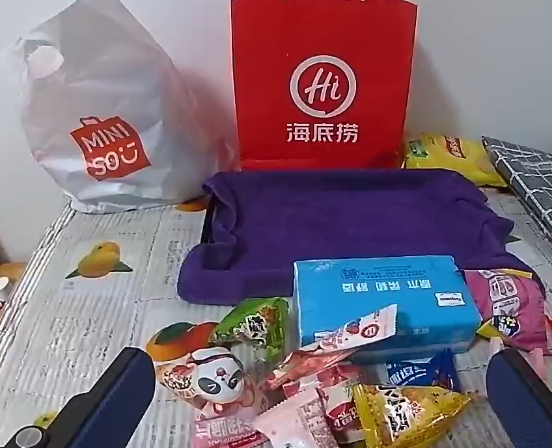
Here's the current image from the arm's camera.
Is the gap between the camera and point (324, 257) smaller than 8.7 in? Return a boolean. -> False
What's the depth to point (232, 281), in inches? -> In this image, the depth of point (232, 281) is roughly 14.9 in.
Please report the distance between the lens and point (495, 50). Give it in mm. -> From the viewpoint of this photo, point (495, 50) is 566 mm away.
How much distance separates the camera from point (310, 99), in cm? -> Looking through the camera, point (310, 99) is about 49.6 cm away.
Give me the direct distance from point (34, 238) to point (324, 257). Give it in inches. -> The straight-line distance between point (34, 238) and point (324, 257) is 24.7 in.
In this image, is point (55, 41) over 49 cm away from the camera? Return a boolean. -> False
